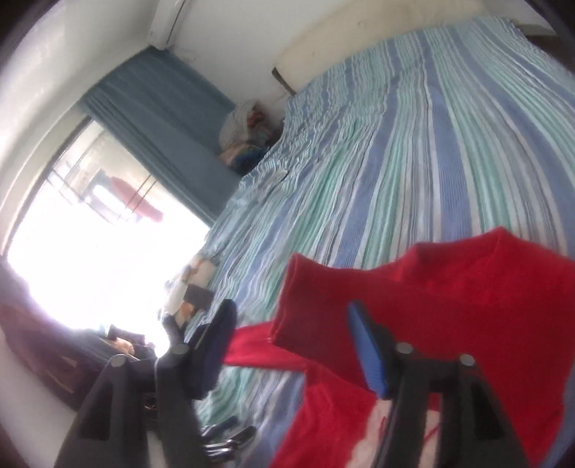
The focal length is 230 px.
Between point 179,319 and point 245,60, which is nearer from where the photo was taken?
point 179,319

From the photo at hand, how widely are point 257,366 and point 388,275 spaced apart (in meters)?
0.28

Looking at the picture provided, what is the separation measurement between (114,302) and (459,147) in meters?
3.01

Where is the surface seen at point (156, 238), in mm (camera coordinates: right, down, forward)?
(-1410, 36, 2158)

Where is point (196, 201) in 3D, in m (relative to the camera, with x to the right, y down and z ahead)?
(-0.764, -0.280, 1.787)

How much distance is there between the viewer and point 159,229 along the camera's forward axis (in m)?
2.16

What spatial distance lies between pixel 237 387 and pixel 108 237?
7.758 feet

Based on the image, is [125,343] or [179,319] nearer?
[179,319]

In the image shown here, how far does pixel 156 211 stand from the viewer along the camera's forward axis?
211.0 centimetres

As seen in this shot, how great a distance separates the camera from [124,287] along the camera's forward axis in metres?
2.03

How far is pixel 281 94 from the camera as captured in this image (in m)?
1.76

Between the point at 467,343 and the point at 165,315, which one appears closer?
the point at 467,343

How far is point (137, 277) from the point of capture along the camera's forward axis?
210.3 centimetres

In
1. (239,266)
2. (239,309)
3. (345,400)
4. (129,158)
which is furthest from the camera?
(129,158)

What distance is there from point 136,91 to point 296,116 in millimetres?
1528

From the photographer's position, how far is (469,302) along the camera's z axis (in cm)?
17.9

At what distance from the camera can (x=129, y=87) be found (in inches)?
53.72

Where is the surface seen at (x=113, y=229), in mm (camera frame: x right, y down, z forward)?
(-1843, -73, 1889)

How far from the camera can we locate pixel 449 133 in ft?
1.16

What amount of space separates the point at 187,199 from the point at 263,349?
166.5 cm

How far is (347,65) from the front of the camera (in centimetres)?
104.7

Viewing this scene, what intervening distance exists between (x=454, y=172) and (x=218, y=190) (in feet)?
6.09

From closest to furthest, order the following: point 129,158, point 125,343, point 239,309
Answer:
point 239,309
point 129,158
point 125,343
